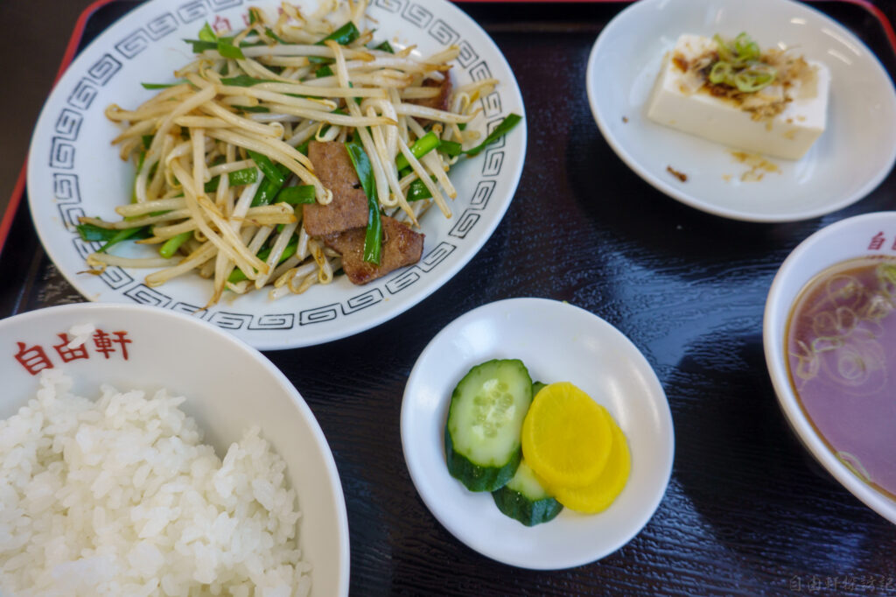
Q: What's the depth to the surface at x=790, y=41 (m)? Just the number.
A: 0.326
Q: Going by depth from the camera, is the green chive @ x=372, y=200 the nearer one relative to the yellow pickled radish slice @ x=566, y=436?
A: no
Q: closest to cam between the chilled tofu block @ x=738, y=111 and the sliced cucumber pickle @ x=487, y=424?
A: sliced cucumber pickle
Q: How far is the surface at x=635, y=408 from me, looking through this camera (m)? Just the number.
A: 0.219
